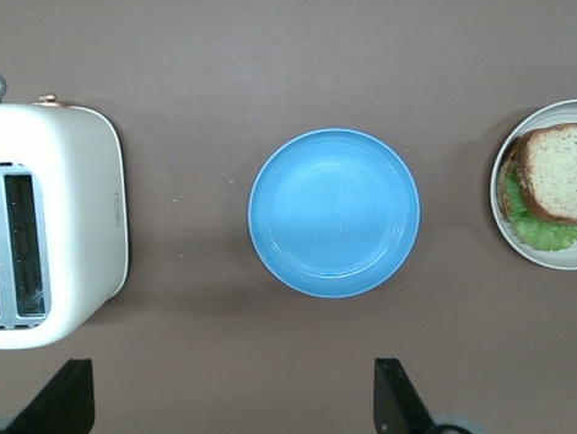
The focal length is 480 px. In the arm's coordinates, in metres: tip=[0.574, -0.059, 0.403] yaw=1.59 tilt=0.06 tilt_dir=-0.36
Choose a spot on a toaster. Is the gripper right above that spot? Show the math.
Toaster: at (25, 182)
Spot straight below the gripper: (264, 193)
Gap right in the picture ≈ -0.222 m
Gap up in the picture ≈ 0.031 m
Picture right, in the arm's axes = (cos(yaw), sin(yaw)) = (cos(1.59), sin(1.59)) = (-0.019, 1.000)
Picture up, in the arm's axes = (-sin(yaw), cos(yaw)) = (-1.000, -0.019)
Move = gap right × picture right + gap up × picture up = -0.222 × (-0.019, 1.000) + 0.031 × (-1.000, -0.019) = (-0.027, -0.223) m
Target = tip + move = (0.574, -0.059) + (-0.027, -0.223) = (0.547, -0.282) m
Distance to move = √((-0.027)² + (-0.223)²) = 0.225 m
Lined up (within 0.02 m)? 0.225 ≥ 0.02, so no
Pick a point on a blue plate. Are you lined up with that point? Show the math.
Blue plate: at (333, 207)
Spot straight below the gripper: (264, 193)
Gap right in the picture ≈ 0.082 m
Gap up in the picture ≈ -0.019 m
Picture right, in the arm's axes = (cos(yaw), sin(yaw)) = (cos(1.59), sin(1.59)) = (-0.019, 1.000)
Picture up, in the arm's axes = (-sin(yaw), cos(yaw)) = (-1.000, -0.019)
Move = gap right × picture right + gap up × picture up = 0.082 × (-0.019, 1.000) + (-0.019) × (-1.000, -0.019) = (0.017, 0.082) m
Target = tip + move = (0.574, -0.059) + (0.017, 0.082) = (0.591, 0.023) m
Distance to move = √(0.017² + 0.082²) = 0.084 m
Lined up (within 0.02 m)? 0.084 ≥ 0.02, so no
